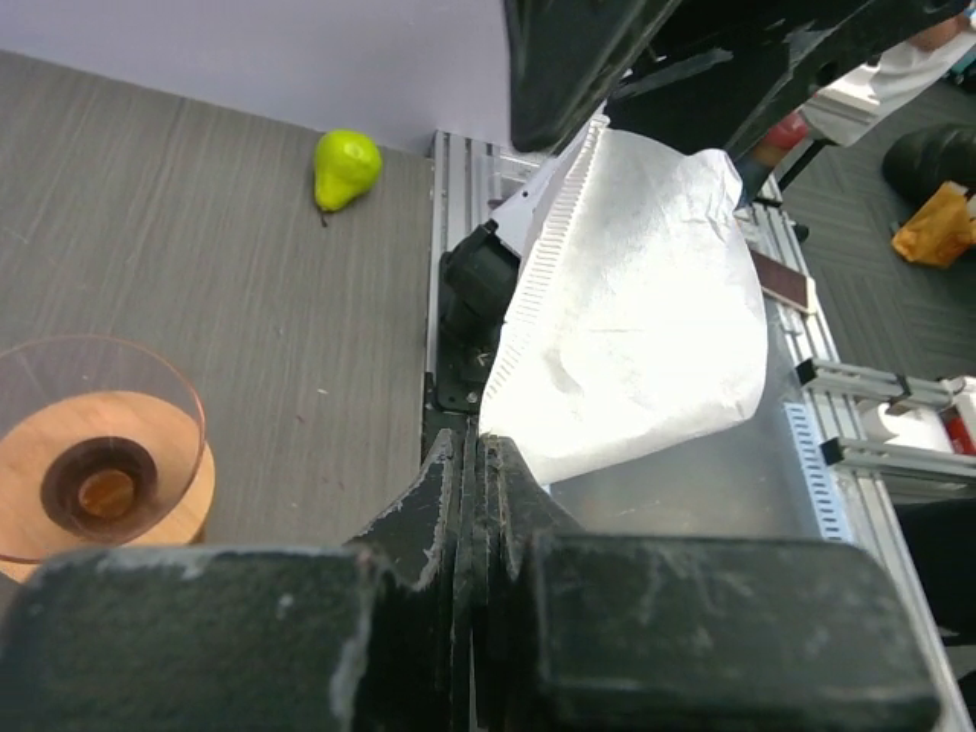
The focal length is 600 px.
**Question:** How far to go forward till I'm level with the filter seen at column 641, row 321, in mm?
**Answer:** Still 34 millimeters.

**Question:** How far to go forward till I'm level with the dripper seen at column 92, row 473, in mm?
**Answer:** Still 97 millimeters.

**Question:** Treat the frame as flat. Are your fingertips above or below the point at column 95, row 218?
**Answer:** In the frame, the fingertips are below the point at column 95, row 218.

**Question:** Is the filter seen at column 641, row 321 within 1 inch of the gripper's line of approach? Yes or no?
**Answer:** No

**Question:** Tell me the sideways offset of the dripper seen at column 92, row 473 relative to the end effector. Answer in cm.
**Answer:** Looks like 23.0 centimeters to the left.

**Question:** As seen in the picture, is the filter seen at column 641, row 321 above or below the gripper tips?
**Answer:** In the picture, the filter seen at column 641, row 321 is above the gripper tips.

